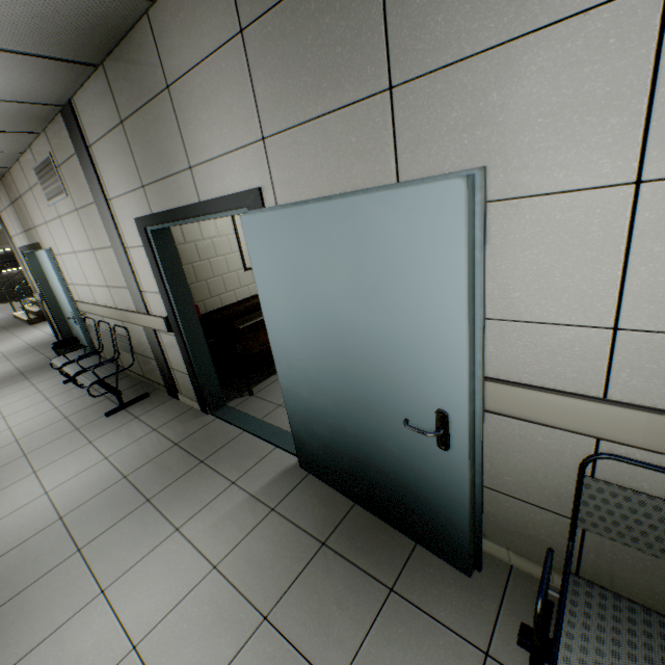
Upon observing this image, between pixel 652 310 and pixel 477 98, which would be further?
pixel 477 98

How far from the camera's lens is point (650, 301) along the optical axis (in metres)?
1.11

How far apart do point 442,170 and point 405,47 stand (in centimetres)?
47

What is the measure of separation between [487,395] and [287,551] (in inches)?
64.4

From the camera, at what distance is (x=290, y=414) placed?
2.57m

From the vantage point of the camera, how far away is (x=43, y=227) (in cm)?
531

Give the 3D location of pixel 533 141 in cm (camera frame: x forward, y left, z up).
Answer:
(114, -69, 66)

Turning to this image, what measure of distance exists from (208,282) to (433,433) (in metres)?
3.79

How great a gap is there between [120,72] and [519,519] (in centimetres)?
396

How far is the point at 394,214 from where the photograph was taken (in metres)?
1.34

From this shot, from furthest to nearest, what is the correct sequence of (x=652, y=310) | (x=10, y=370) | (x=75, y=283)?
(x=10, y=370) → (x=75, y=283) → (x=652, y=310)

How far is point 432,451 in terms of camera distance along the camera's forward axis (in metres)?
1.67

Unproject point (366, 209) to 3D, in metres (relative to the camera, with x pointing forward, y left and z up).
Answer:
(1.42, -0.14, 0.53)

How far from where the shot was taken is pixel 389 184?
137cm

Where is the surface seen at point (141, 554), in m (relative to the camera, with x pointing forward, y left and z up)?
(2.30, 1.32, -1.53)

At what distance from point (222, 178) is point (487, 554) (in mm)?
2856

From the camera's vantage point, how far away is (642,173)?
3.32 ft

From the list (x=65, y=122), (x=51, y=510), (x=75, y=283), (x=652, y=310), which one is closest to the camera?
(x=652, y=310)

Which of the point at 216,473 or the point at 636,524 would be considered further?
the point at 216,473

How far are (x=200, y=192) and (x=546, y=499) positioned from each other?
2830 millimetres

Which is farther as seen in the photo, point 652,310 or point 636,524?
point 636,524

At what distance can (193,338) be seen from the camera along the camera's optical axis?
140 inches

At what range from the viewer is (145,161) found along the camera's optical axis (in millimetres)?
2715
